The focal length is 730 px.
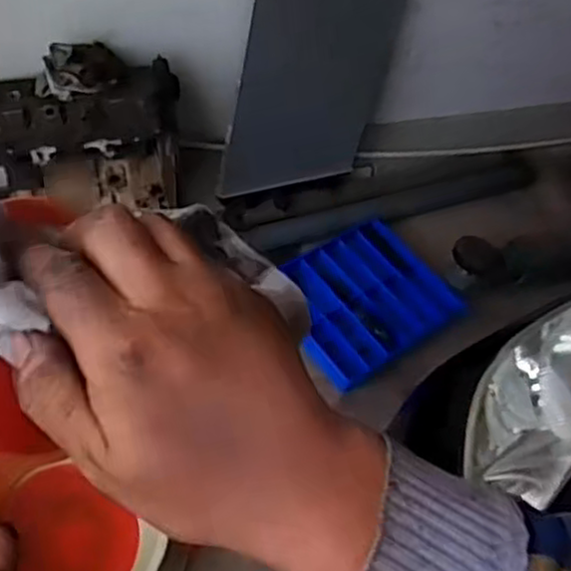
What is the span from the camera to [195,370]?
0.859 ft

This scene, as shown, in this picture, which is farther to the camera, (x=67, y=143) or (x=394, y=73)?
(x=394, y=73)

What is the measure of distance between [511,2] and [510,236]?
0.644m

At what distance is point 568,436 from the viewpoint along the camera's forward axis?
1.072 m

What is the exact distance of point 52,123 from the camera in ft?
4.644

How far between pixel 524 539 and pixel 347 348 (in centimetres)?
159.8

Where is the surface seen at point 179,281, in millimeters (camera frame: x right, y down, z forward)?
(-41, -2, 277)

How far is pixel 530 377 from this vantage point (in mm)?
1105

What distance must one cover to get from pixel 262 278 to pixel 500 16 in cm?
176.3

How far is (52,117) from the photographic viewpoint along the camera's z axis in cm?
140.8

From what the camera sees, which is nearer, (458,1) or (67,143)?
(67,143)

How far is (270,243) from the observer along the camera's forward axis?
205.3 cm

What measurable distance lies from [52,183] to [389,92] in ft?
3.125

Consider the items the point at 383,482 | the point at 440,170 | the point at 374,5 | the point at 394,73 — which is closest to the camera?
the point at 383,482

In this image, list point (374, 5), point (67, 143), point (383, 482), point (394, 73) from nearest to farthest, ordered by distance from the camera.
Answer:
point (383, 482), point (67, 143), point (374, 5), point (394, 73)

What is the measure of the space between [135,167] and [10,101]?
30.2 centimetres

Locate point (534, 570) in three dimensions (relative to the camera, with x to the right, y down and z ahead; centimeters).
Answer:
(8.7, 9.8, 28.4)

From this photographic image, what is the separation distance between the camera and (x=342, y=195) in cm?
207.5

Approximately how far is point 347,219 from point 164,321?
1.888m

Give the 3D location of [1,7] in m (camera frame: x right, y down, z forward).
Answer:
(-0.576, -0.563, 1.364)

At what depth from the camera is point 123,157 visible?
153.2 cm

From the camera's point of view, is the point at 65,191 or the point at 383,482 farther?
the point at 65,191

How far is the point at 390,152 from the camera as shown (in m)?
2.103
